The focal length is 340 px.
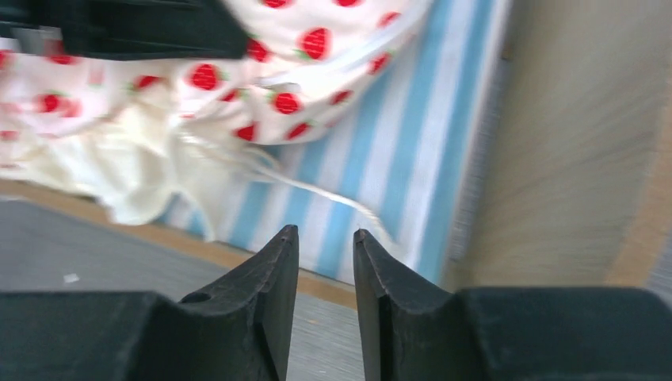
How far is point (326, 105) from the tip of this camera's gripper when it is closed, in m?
0.095

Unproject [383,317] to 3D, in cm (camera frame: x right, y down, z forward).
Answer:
(1.0, 2.3, 6.4)

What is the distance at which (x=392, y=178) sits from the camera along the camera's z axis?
28.8 centimetres

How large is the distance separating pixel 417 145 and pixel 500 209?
84 millimetres

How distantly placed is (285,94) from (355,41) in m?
0.051

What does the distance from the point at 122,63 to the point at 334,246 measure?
19.2cm

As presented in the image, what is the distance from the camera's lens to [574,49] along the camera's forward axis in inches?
7.71

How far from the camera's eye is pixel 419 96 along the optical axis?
0.300 metres

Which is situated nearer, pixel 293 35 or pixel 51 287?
pixel 293 35

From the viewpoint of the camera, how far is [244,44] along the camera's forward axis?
0.181 metres

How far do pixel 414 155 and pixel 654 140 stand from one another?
17.7cm

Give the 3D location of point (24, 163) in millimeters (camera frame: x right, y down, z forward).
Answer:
(-258, -26, 284)

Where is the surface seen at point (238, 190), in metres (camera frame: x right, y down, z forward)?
(-0.083, -0.004, 0.305)

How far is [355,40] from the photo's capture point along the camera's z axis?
7.85 inches

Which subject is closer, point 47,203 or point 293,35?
point 293,35

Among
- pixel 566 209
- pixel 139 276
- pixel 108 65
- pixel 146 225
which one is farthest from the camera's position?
pixel 139 276

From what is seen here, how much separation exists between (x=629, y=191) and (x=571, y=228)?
0.034m

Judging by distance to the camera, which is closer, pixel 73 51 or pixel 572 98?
pixel 73 51

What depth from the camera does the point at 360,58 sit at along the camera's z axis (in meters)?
0.198

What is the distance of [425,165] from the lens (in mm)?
284

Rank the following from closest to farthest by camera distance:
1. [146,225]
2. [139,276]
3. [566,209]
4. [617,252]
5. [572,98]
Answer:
[617,252]
[566,209]
[572,98]
[146,225]
[139,276]

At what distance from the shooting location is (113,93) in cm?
20.7

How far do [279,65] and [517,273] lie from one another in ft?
0.591

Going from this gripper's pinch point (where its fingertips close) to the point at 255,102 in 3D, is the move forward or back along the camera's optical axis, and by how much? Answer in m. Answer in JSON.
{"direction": "forward", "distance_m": 0.049}

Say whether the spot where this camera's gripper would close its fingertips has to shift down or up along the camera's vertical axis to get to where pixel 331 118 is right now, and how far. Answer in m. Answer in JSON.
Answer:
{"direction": "up", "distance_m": 0.067}

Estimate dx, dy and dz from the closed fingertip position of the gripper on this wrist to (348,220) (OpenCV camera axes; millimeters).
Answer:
(17, 3, 136)

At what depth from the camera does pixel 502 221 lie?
0.237 metres
